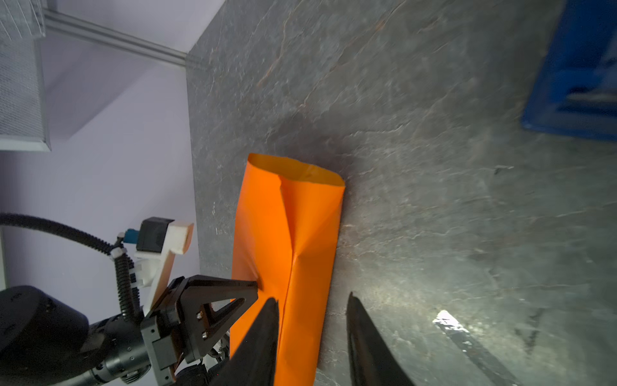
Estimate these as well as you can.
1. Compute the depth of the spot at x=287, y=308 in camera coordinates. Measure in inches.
Approximately 9.4 inches.
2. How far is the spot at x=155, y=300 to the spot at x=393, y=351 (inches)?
I get 10.1 inches.
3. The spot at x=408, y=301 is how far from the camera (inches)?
It's about 8.5 inches away.
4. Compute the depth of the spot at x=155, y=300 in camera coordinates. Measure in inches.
I'd estimate 8.9 inches.
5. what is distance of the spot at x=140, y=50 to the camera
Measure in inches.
I'd say 24.0 inches.
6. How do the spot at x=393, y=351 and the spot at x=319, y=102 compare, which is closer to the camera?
The closer one is the spot at x=393, y=351.
